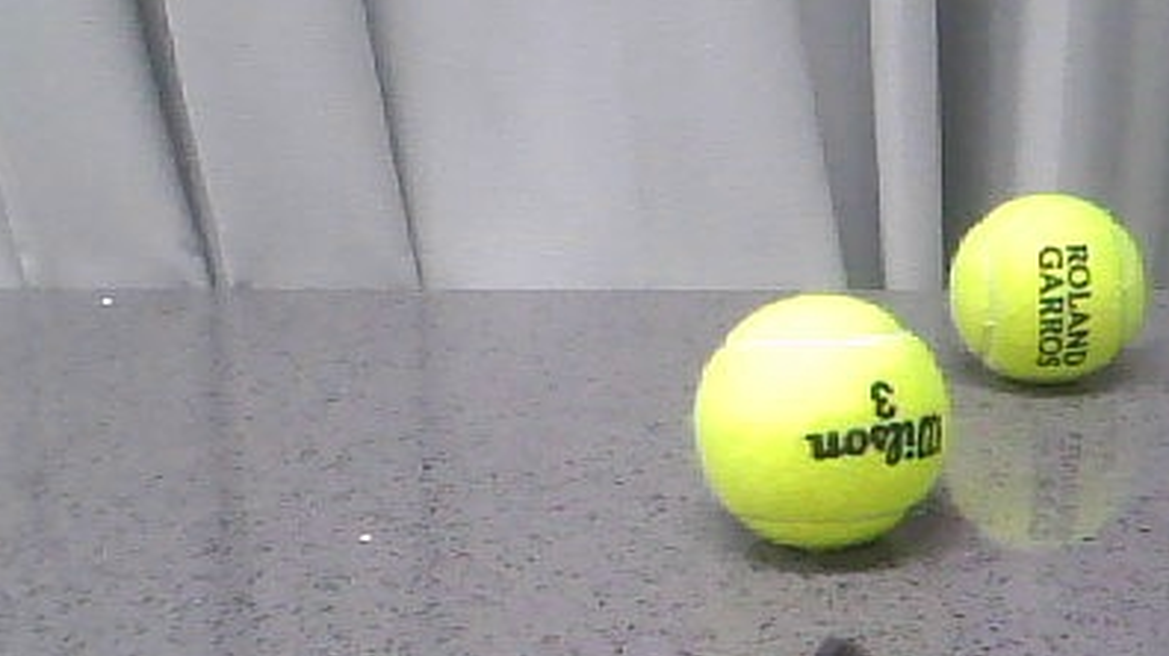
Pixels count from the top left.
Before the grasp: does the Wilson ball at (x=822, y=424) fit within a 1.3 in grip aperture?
No.
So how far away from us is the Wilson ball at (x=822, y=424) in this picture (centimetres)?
36.1 cm.
